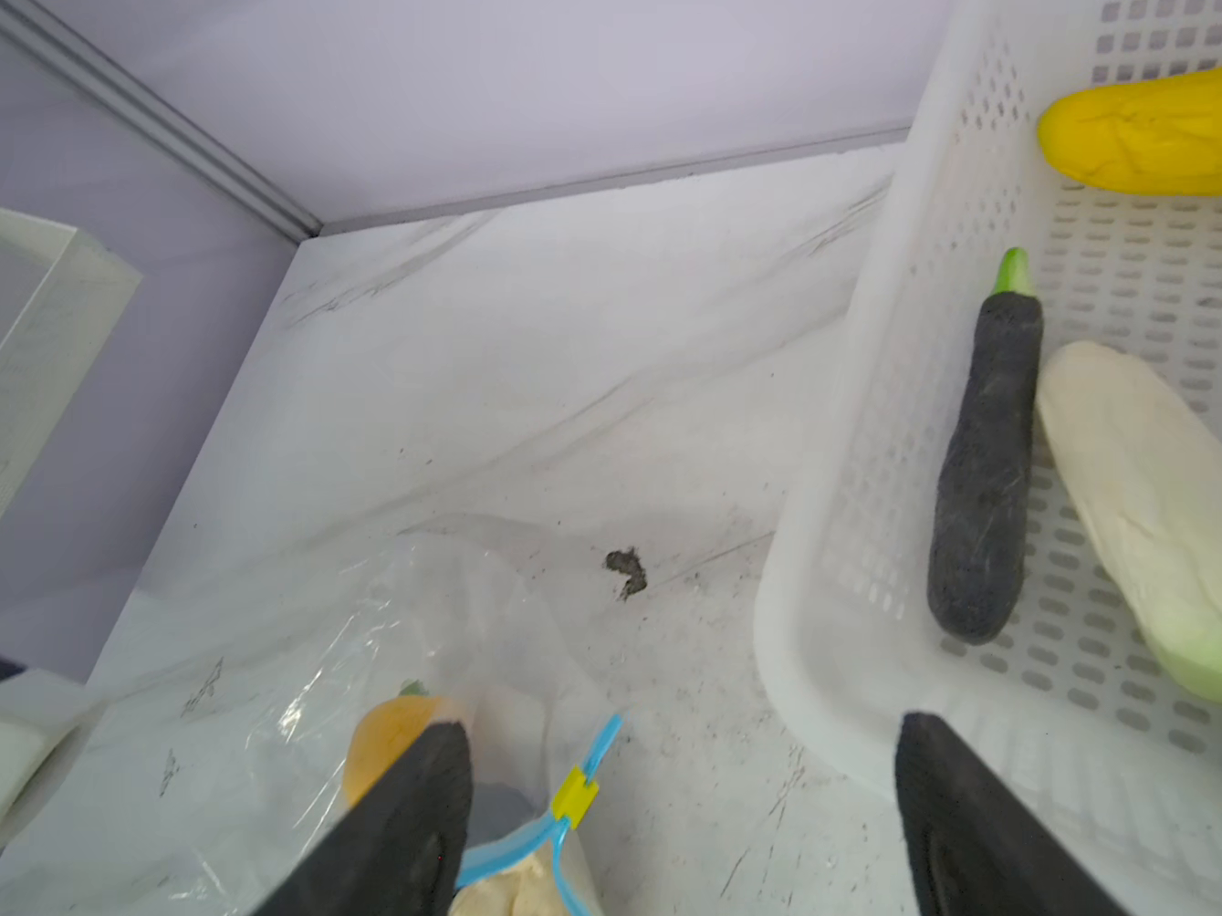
farther from camera: the eggplant at pixel column 981, row 489 or the white vegetable?
=> the eggplant
What would the eggplant at pixel column 981, row 489 measure tip to tip, in inches? No need to be exact.
=> 6 inches
